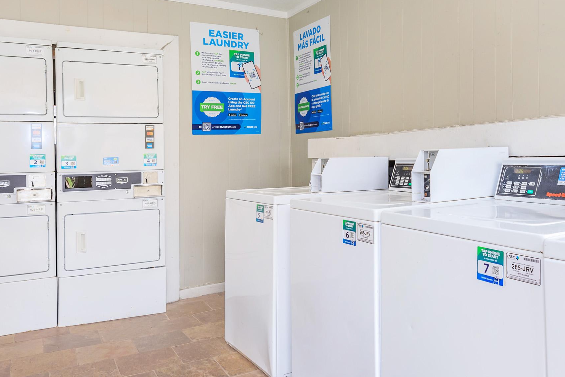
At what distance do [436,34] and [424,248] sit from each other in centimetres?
176

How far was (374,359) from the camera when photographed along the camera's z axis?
5.63 feet

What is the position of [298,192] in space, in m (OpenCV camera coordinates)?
(0.09, 0.02, 2.67)

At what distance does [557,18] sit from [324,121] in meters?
2.07

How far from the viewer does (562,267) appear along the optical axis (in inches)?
42.3

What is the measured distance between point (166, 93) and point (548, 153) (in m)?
2.94

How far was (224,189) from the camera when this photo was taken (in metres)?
4.27

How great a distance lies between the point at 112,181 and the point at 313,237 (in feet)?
6.71

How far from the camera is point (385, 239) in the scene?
1658 mm

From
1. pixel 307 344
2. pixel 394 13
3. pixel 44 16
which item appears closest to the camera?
pixel 307 344

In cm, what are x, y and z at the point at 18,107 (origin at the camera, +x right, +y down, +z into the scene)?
(-174, -53, 336)

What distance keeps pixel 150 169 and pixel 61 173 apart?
583mm

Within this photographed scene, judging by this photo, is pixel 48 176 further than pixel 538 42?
Yes

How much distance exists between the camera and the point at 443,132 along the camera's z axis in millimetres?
2647

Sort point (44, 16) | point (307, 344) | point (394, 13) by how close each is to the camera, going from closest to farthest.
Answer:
point (307, 344)
point (394, 13)
point (44, 16)

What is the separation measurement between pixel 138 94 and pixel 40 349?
5.99 ft

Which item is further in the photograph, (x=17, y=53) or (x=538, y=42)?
(x=17, y=53)

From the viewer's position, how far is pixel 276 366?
2.45 m

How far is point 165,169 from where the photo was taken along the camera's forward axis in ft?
13.1

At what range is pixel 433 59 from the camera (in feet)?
9.17

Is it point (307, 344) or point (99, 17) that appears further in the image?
point (99, 17)

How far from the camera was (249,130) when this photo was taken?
4337 mm

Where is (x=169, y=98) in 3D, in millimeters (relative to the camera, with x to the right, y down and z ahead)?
(-909, -726, 3996)
